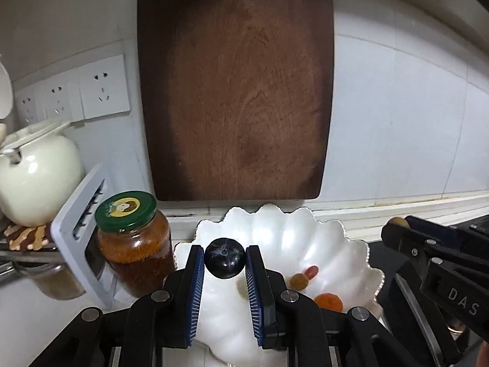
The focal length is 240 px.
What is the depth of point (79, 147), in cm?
35.4
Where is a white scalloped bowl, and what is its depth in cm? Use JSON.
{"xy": [293, 242], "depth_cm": 38.5}
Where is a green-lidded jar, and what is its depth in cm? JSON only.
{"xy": [134, 242], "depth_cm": 26.1}
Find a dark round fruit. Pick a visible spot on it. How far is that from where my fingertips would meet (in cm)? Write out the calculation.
Where the fingertips would meet: at (223, 253), depth ≈ 13.1 cm
Dark round fruit: at (223, 255), depth ≈ 11.8 cm
Forward = object depth - fingertip depth = 11.8 - 13.1 = -1.3 cm
Right of the fingertips ≈ 0.0 cm
Down from the fingertips ≈ -0.2 cm
Total distance = √(forward² + right² + down²) = √((-1.3)² + 0.0² + (-0.2)²) = 1.3 cm
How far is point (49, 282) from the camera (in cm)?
26.5
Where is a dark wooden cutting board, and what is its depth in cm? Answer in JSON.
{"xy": [236, 42], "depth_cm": 25.7}
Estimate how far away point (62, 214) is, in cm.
21.9
